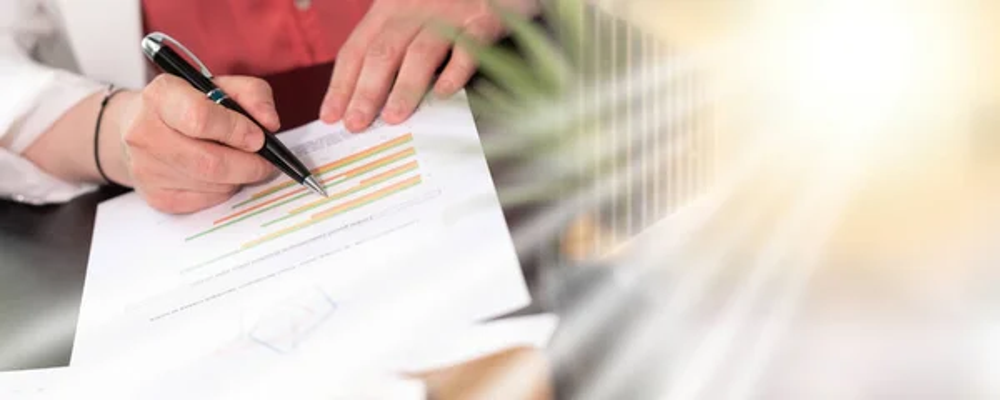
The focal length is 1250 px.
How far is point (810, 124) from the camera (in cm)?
48.0
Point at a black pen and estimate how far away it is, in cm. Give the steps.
Position in the image: (227, 102)
Edges: (147, 35), (325, 195)
Size in pixels = √((325 − 147)² + (195 − 35)²) = 239 px
Real size ≈ 13.0 cm
Distance from the camera = focal length × real size ÷ size in pixels = 1250 × 13.0 ÷ 239 = 68.0 cm
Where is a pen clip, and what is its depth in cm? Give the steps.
Position in the image: (184, 49)
Edges: (154, 32), (212, 77)
Size in pixels = √((212 − 154)² + (77 − 32)²) = 73 px
Real size ≈ 4.1 cm
Distance from the camera = focal length × real size ÷ size in pixels = 1250 × 4.1 ÷ 73 = 70.2 cm
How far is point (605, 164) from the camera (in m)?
0.575
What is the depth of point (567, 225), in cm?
60.2
